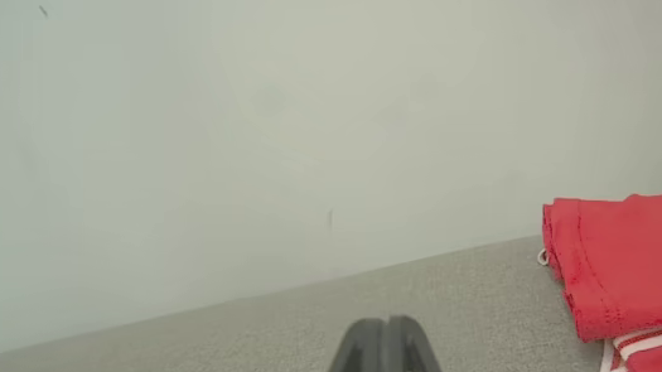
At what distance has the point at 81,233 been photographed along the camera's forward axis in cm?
67.0

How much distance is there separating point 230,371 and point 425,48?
0.345m

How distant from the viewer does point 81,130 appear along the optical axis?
641 mm

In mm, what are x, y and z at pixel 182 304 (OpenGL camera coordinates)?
(-159, -127, -678)

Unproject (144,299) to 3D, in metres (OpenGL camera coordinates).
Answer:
(-0.199, -0.122, -0.683)

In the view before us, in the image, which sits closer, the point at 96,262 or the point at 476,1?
the point at 476,1

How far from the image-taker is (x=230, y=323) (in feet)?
1.430

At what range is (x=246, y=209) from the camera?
0.641m

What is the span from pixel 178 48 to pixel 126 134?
0.096 m

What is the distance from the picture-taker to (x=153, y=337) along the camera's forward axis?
1.475 feet

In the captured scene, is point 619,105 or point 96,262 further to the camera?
point 96,262

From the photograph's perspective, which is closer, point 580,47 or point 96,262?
point 580,47

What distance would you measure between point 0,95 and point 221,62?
214 millimetres

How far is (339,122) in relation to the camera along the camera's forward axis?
0.606 m

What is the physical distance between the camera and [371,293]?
1.372 feet

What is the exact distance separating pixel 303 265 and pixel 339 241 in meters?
0.047

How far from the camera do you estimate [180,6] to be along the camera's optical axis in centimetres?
60.0

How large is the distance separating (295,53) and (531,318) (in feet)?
1.168

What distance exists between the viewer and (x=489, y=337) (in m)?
0.317

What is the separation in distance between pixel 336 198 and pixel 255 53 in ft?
0.482

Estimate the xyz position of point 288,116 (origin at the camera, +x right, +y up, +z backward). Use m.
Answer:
(-0.038, 0.062, -0.612)
